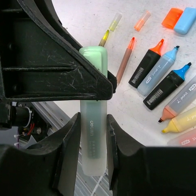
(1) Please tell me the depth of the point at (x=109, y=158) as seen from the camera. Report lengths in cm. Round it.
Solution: 10 centimetres
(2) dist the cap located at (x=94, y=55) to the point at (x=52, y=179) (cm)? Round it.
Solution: 9 centimetres
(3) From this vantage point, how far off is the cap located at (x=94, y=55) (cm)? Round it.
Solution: 13 centimetres
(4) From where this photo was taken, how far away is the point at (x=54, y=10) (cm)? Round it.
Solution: 15 centimetres
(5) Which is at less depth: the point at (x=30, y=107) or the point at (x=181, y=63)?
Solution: the point at (x=181, y=63)
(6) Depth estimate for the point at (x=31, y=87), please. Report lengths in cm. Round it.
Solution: 12 centimetres
